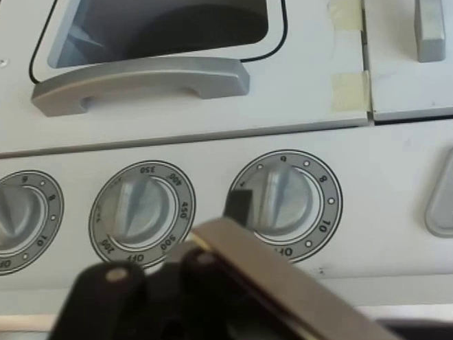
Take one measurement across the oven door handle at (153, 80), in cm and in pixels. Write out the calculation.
True span ≈ 12.0 cm
Opposite edges: (31, 95), (246, 70)
Apparent span = √((246 - 31)² + (95 - 70)²) = 216 px
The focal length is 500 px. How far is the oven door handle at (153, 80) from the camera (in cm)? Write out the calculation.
Depth = focal length × true span / apparent span = 500 × 12.0 / 216 = 27.8 cm
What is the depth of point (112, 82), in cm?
26.1
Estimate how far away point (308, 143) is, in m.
0.25
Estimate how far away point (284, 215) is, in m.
0.23
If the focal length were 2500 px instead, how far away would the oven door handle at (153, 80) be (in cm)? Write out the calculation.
Depth = focal length × true span / apparent span = 2500 × 12.0 / 216 = 138.9 cm
